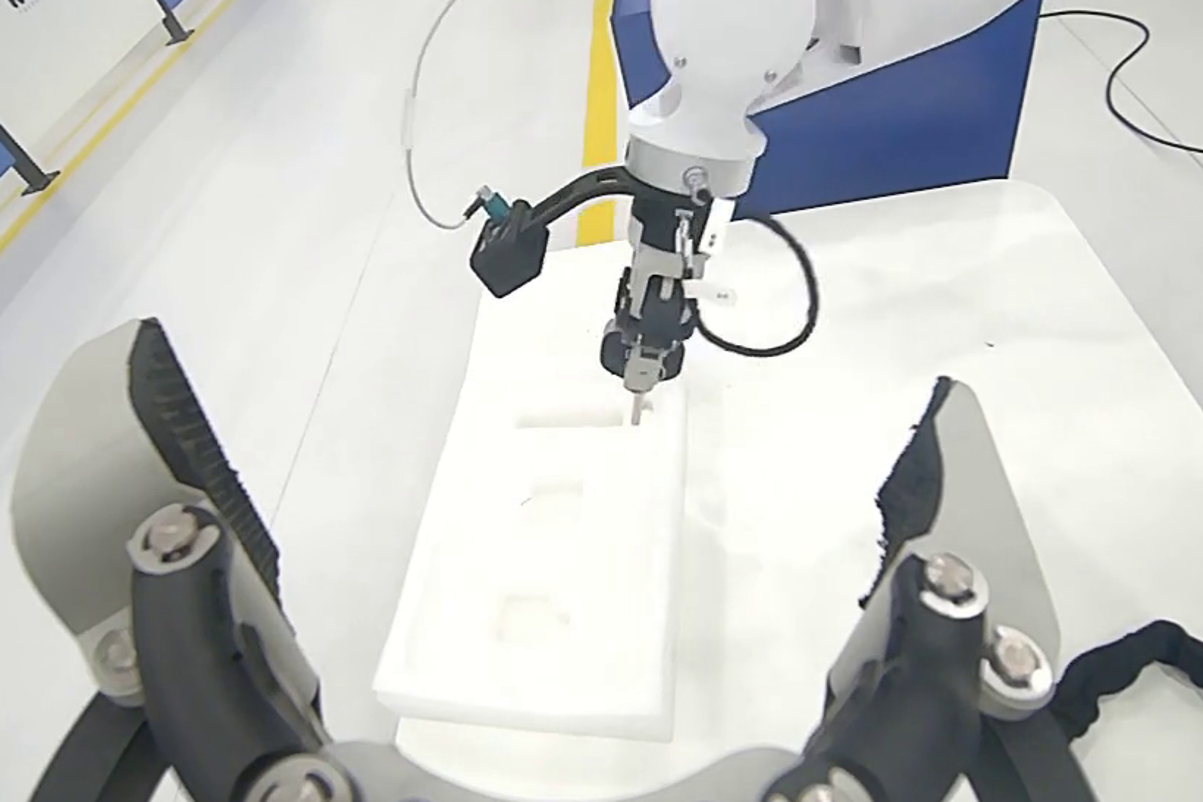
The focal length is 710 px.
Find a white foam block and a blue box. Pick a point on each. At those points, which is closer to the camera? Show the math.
White foam block: pixel (542, 561), depth ~ 51.8 cm
Blue box: pixel (929, 121), depth ~ 73.9 cm
Comparison: 51.8 < 73.9
Closer: white foam block
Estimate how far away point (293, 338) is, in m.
1.848
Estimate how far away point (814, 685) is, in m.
0.443
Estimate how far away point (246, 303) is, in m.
2.014
